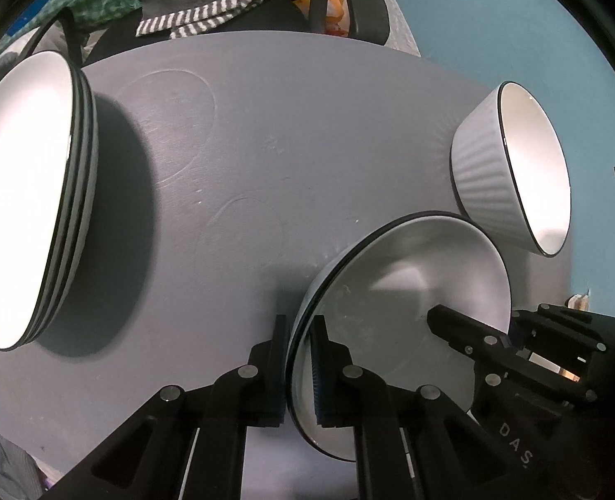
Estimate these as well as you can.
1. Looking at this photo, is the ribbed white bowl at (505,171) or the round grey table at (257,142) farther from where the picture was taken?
My answer is the round grey table.
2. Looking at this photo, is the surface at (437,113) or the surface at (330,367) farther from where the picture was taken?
My answer is the surface at (437,113).
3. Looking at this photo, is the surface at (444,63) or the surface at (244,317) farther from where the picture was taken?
My answer is the surface at (444,63).
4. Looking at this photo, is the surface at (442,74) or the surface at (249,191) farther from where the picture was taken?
My answer is the surface at (442,74).
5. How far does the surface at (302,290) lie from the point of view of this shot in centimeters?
It's roughly 13.3 cm from the lens.
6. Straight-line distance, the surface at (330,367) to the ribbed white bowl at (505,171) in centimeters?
Close to 11.6 cm.
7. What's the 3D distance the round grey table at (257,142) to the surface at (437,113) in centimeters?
Estimated: 13.0 cm.
